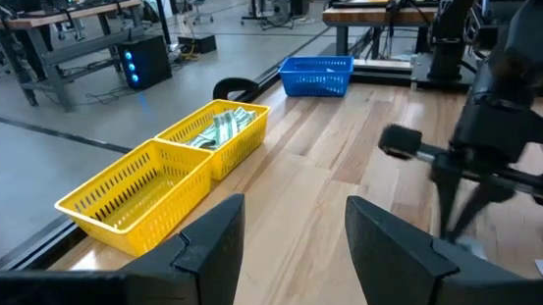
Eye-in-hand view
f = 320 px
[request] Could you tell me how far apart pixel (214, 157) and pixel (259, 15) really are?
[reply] approximately 216.8 inches
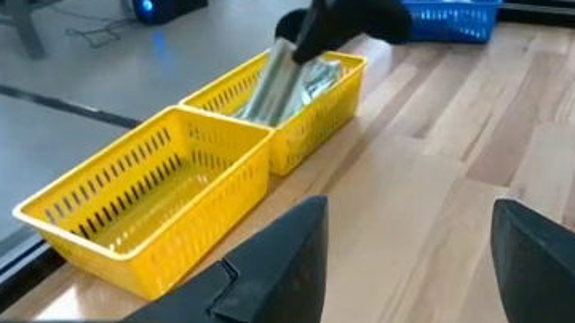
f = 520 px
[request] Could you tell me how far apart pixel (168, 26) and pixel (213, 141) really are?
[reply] approximately 130.6 inches
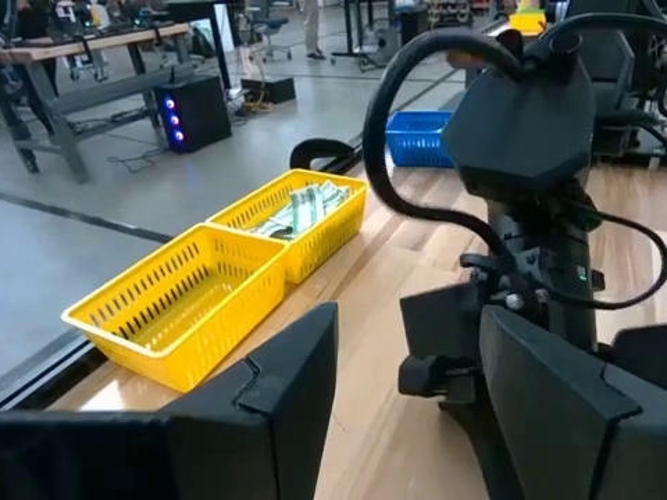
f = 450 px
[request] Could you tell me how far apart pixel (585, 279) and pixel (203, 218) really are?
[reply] approximately 98.9 inches
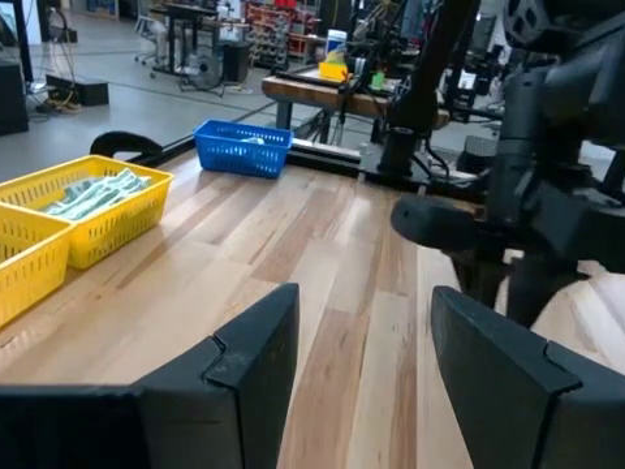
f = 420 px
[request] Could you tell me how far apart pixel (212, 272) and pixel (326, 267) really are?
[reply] approximately 4.8 inches
